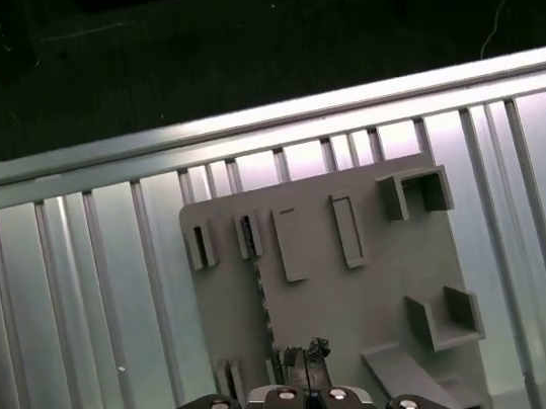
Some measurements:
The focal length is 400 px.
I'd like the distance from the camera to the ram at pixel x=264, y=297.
About 310 mm.
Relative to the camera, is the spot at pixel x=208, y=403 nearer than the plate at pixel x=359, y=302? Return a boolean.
True
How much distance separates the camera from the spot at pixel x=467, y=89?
Maybe 332 mm.
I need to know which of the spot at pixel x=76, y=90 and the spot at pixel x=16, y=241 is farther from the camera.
The spot at pixel x=76, y=90 lies farther out.
